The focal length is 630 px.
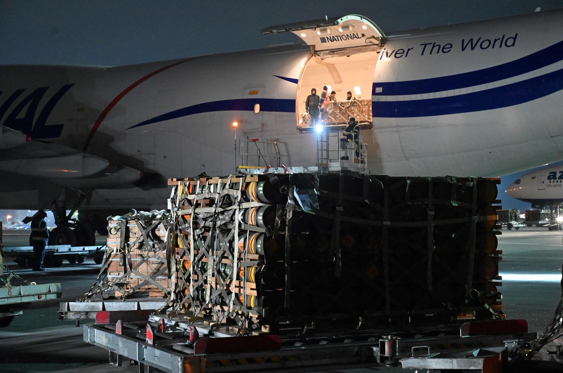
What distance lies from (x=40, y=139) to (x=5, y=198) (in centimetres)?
254

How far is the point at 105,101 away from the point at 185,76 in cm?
306

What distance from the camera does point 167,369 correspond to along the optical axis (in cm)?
457

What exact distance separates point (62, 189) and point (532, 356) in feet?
59.5

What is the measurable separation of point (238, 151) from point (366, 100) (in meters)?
3.58

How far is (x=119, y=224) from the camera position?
9.30 m

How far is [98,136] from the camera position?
747 inches

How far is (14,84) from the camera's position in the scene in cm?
2123

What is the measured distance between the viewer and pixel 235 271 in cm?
546

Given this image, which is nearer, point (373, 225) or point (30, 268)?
point (373, 225)

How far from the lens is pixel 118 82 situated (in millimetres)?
18969

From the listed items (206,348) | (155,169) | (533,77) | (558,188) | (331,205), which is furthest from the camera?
(558,188)

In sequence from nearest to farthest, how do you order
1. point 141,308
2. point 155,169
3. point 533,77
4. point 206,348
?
1. point 206,348
2. point 141,308
3. point 533,77
4. point 155,169

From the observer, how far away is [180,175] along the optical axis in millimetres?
17750

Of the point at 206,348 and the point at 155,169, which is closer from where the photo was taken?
the point at 206,348

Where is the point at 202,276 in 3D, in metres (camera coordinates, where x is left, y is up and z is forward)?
(0.75, -0.86, 6.00)

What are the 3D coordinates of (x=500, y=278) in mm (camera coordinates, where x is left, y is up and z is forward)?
(-2201, -922, 6352)

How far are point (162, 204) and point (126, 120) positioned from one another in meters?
2.81

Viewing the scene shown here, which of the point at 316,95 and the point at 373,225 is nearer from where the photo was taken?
the point at 373,225

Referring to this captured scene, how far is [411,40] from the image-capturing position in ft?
47.9

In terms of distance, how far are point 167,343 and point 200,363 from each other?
0.87 metres

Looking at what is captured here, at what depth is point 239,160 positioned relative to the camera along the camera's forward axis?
1655 centimetres

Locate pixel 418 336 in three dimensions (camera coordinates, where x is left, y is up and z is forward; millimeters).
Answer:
(-1199, -1315, 5531)
